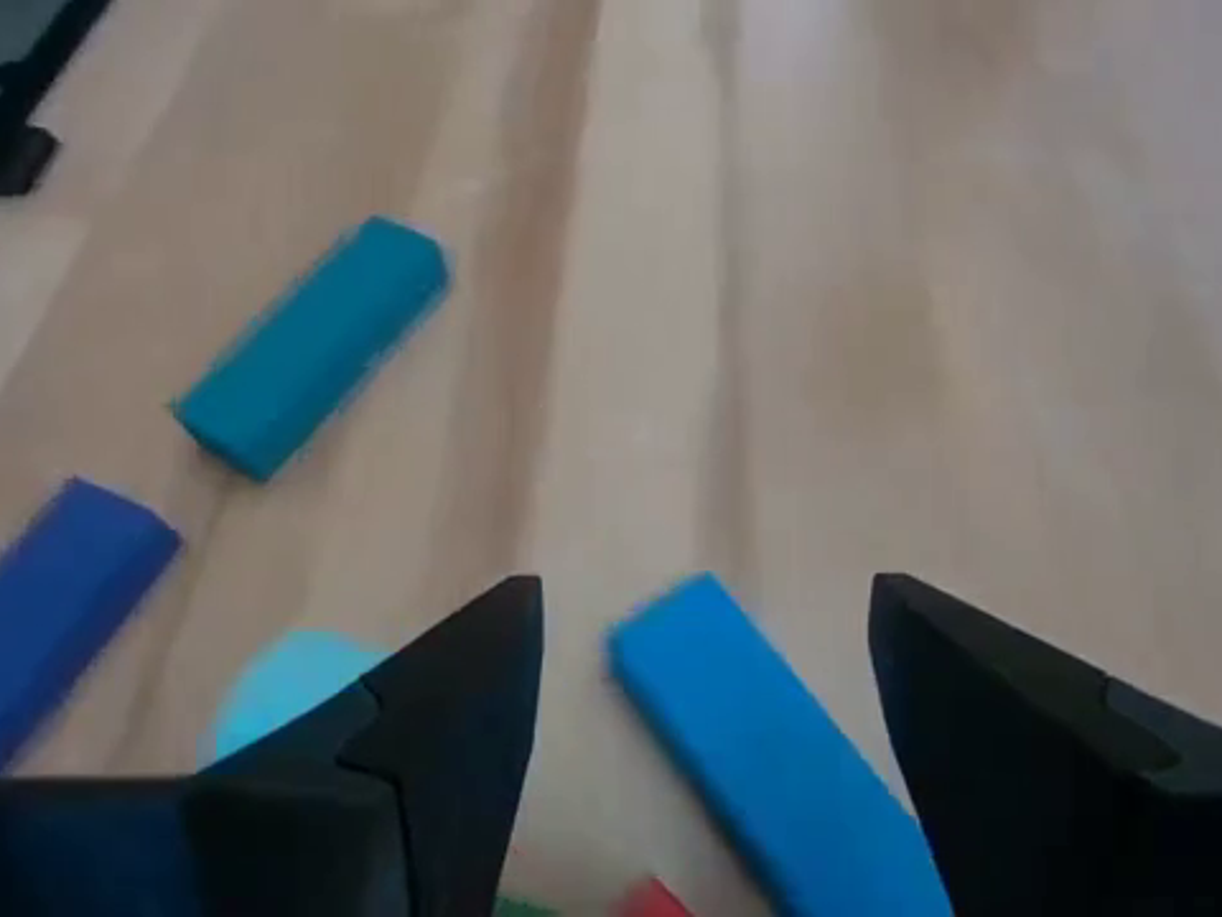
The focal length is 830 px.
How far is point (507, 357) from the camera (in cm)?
20.4
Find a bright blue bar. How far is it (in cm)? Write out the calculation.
Location: (765, 739)
Endpoints: (712, 819), (840, 730)
Span in pixels = sqrt((840 - 712)^2 + (819 - 730)^2) = 156 px
Physical span ≈ 2.6 cm
Depth = focal length * physical span / span in pixels = 830 * 2.6 / 156 = 13.8 cm
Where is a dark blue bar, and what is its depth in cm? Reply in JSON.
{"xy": [26, 625], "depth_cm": 15.7}
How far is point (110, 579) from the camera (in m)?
0.165
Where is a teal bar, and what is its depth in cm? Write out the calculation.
Location: (306, 345)
Endpoints: (210, 451), (428, 238)
Span in pixels = sqrt((428 - 210)^2 + (451 - 238)^2) = 305 px
Physical span ≈ 7.4 cm
Depth = focal length * physical span / span in pixels = 830 * 7.4 / 305 = 20.1 cm
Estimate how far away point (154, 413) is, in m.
0.200
